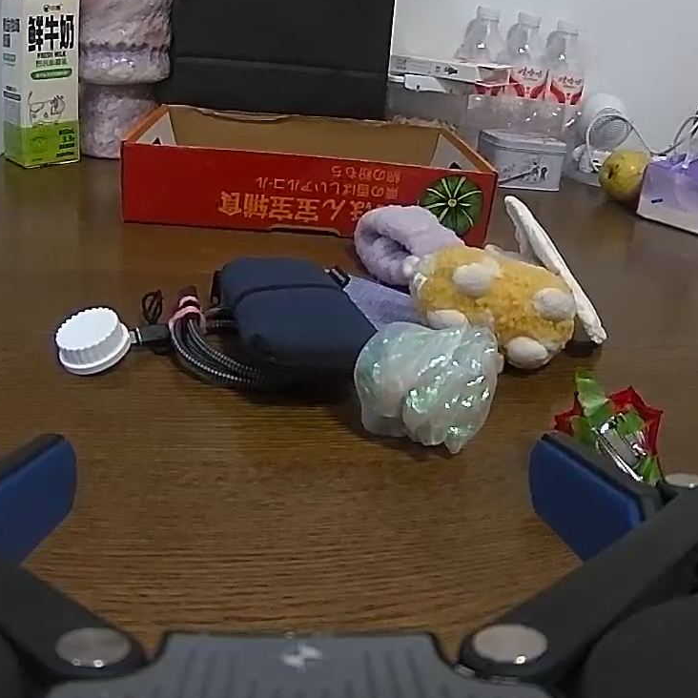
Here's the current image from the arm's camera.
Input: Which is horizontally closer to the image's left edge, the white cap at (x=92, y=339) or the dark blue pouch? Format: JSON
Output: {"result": "the white cap"}
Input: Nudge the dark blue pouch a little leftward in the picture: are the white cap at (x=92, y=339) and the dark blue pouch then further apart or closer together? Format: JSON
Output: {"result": "closer together"}
